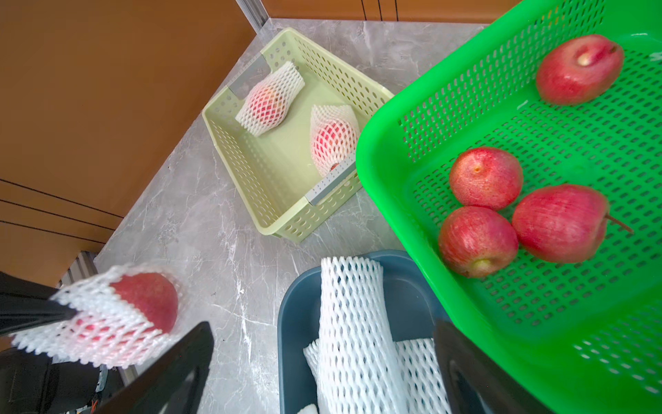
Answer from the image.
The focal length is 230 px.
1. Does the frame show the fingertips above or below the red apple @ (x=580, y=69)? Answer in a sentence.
The fingertips appear below the red apple @ (x=580, y=69) in the frame.
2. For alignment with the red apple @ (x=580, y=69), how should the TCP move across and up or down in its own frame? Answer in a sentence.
To center the red apple @ (x=580, y=69) on the tool axis, the gripper moves 245 millimetres to the right and 94 millimetres up.
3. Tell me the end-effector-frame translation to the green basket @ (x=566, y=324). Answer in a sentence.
In the end effector's own frame, reaching the green basket @ (x=566, y=324) takes a move of 207 millimetres to the right, 88 millimetres down and 73 millimetres forward.
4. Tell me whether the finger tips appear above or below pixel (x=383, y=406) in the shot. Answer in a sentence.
The finger tips appear above pixel (x=383, y=406) in the shot.
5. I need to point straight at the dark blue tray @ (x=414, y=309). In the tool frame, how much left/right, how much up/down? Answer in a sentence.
Move the gripper 96 millimetres to the right and 119 millimetres down.
